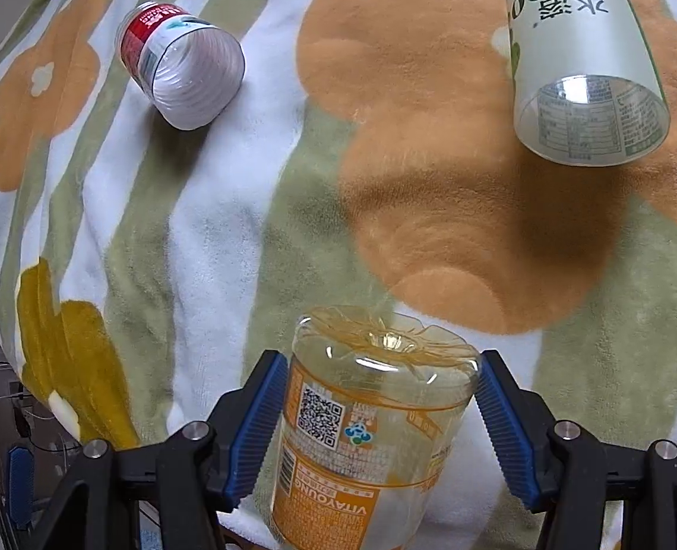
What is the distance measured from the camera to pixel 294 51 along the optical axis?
19.1 cm

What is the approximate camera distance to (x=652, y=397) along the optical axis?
10.0cm

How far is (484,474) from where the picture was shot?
12.8cm

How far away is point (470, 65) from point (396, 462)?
17.2cm

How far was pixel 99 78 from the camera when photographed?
0.959 ft

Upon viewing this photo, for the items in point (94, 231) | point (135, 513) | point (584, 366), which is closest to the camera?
point (135, 513)

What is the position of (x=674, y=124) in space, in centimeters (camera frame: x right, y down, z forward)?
(15.5, -7.1, 10.4)

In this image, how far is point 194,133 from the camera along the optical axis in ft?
0.69

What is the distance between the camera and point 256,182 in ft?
0.61

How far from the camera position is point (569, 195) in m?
0.13

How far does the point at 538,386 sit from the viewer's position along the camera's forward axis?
5.00 inches

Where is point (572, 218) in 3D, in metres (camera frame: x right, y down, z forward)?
(0.097, -0.023, 0.127)

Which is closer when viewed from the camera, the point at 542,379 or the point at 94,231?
the point at 542,379

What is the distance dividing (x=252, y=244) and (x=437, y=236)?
9.2 cm

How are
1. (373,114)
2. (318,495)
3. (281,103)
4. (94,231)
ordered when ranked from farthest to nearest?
(94,231) > (281,103) > (373,114) > (318,495)

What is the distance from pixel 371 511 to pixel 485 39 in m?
0.21

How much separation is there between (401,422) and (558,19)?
13.7 centimetres

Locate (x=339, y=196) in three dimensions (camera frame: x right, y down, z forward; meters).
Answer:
(0.000, -0.037, 0.169)

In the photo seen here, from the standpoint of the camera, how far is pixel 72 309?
0.798 ft

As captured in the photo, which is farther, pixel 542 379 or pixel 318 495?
pixel 542 379

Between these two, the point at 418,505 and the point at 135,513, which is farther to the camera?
the point at 418,505

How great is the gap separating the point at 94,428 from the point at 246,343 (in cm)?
19.4

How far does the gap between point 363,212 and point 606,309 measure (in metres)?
0.12
